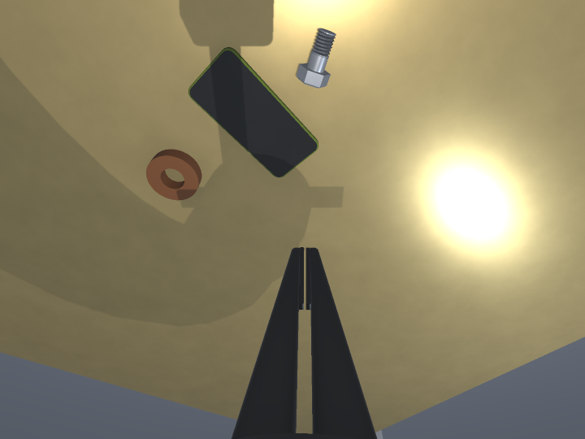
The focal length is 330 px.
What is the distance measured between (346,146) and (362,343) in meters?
0.468

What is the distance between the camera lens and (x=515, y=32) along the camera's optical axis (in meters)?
0.354

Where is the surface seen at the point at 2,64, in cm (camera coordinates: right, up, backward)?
(-33.5, 17.9, -38.5)

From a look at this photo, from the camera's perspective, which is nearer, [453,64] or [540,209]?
[453,64]

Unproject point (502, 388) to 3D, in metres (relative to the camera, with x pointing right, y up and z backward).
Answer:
(1.415, -1.136, -2.244)

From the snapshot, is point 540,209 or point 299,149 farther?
point 540,209

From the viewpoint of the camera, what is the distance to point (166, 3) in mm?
345

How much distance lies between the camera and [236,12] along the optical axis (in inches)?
13.71

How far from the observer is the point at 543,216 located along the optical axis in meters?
0.502

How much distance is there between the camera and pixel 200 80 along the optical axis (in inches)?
15.07

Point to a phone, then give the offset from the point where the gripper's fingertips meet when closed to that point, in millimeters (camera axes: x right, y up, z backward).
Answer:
(252, 113), offset (-55, 145, -236)

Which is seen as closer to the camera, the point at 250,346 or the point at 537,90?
the point at 537,90

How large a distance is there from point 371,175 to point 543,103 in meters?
0.215

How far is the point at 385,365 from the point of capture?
77.6 centimetres

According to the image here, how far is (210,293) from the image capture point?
63.0cm

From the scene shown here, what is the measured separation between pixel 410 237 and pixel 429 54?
0.272 metres

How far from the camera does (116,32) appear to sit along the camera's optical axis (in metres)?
0.362

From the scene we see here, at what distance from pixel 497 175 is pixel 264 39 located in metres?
0.356

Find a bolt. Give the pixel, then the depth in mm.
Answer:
(318,61), 352 mm
